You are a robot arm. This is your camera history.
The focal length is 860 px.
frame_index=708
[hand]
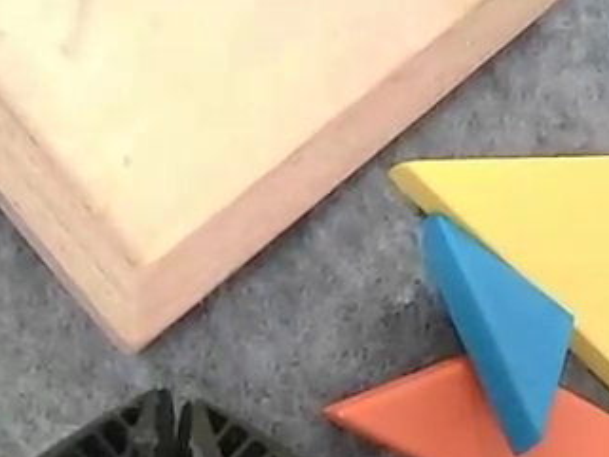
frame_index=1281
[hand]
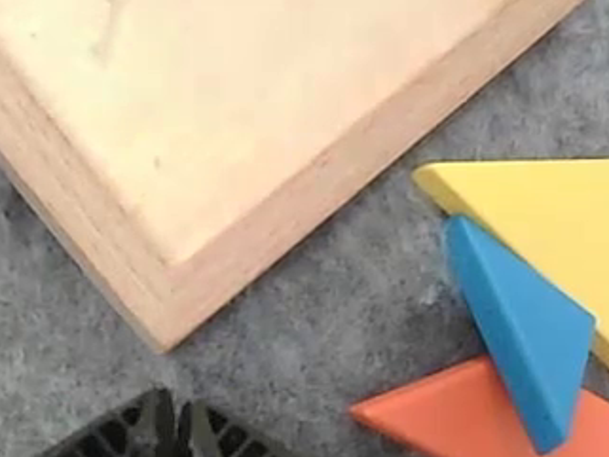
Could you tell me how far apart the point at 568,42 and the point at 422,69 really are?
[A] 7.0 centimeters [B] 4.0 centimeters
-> [B] 4.0 centimeters
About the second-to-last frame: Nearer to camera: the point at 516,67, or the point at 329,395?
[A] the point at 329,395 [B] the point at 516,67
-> [A] the point at 329,395
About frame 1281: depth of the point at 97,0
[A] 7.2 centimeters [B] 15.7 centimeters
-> [B] 15.7 centimeters
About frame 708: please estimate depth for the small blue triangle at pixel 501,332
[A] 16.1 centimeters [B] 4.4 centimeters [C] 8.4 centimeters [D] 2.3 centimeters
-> [A] 16.1 centimeters
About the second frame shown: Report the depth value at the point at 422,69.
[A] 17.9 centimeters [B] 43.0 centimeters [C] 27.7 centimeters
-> [A] 17.9 centimeters
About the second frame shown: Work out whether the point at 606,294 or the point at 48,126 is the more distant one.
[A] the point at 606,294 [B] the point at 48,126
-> [A] the point at 606,294
